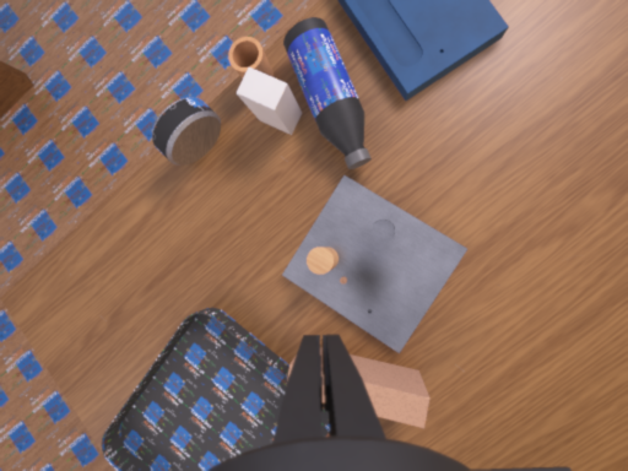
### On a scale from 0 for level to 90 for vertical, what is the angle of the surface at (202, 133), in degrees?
90

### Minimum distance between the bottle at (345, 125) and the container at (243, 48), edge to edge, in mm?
26

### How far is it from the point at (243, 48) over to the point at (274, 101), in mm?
108

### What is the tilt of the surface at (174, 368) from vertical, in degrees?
90

